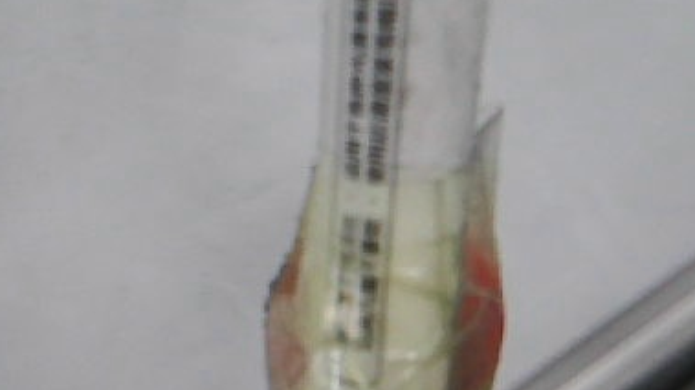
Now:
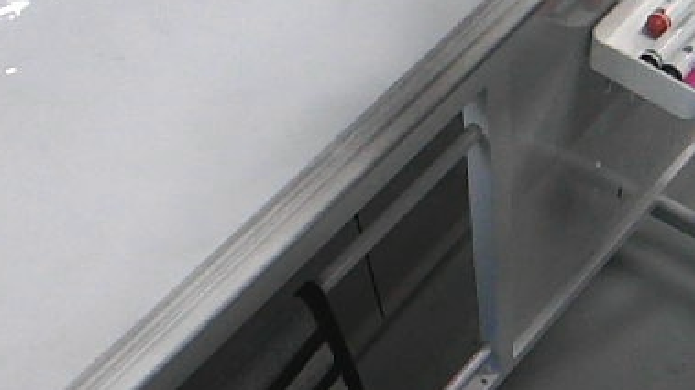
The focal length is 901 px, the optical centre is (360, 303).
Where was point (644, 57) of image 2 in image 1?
out of view
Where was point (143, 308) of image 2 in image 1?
[619, 293]
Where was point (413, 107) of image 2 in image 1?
out of view
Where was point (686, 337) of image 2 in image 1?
out of view
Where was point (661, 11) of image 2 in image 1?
out of view
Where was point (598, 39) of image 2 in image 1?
out of view
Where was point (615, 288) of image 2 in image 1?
out of view
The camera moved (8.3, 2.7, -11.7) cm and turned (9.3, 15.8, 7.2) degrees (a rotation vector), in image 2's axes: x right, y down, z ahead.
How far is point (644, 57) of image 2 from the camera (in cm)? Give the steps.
Same point in image 1: out of view, so can't triangulate
Depth ≈ 56.4 cm
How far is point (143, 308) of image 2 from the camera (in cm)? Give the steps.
Same point in image 1: (619, 293)
Lens distortion: small
Corrected for the turn = (619, 293) rotated by (-9.3, -15.8, -7.2) degrees = (371, 422)
Parallax in x = 371 - 143 = 228 px
Pixels from centre = 371 - 360 = 11 px
Depth = (focal length · move right - pixels from centre · move ahead) / parallax = (901 · 8.3 - 11 · (-11.7)) / 228 = (7478.3 - (-128.7)) / 228 = 7607 / 228 = 33.4 cm
